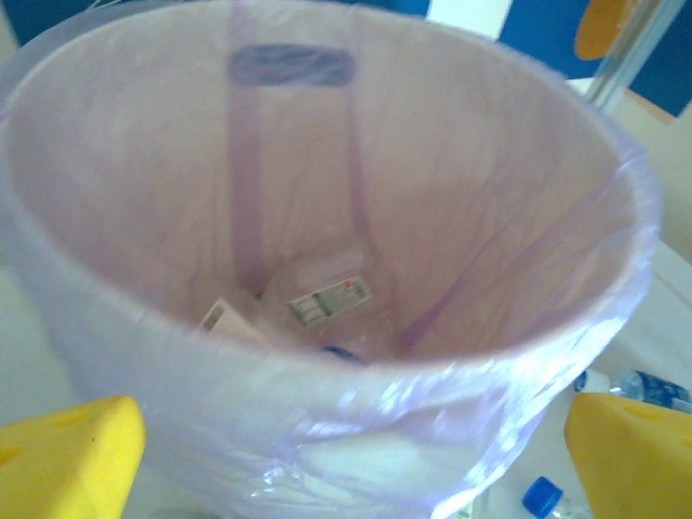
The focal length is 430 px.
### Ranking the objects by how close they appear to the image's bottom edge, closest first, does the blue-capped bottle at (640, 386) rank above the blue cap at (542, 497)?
no

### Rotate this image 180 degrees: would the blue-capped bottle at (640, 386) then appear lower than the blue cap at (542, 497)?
yes

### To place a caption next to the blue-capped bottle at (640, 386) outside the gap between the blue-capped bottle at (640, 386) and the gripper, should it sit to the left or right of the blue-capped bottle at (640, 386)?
right

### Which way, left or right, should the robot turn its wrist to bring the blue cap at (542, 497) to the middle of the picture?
right

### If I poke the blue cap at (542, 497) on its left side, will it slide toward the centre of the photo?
no

